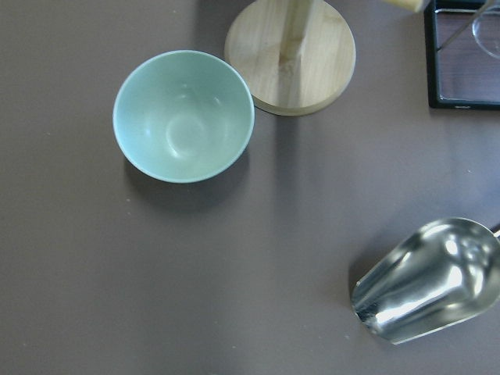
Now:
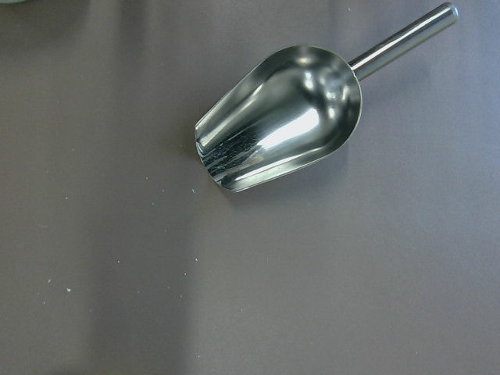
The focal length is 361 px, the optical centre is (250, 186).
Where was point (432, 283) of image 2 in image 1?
out of view
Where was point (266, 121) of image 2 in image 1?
[416, 281]
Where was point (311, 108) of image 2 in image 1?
[455, 267]
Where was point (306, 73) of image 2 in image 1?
[450, 240]
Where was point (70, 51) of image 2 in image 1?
[233, 213]
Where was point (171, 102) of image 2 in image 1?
[322, 258]
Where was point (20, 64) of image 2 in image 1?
[190, 225]
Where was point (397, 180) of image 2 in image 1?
out of view
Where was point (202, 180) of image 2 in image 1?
[354, 327]
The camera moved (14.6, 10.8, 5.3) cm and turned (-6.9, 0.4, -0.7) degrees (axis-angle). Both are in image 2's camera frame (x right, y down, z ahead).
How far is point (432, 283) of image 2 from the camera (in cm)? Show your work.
Match in image 1: out of view, so can't triangulate
Depth by eye ~ 33.3 cm
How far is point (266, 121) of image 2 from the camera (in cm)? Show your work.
Match in image 1: (416, 281)
Lens distortion: small
Corrected for the turn = (416, 281) rotated by (6.9, -0.4, 0.7) degrees = (408, 237)
Parallax in x = 408 - 266 = 142 px
Pixels from centre = 408 - 250 = 158 px
Depth = (focal length * move right - pixels from centre * move ahead) / parallax = (361 * 14.6 - 158 * 5.3) / 142 = (5270.6 - 837.4) / 142 = 4433.2 / 142 = 31.2 cm
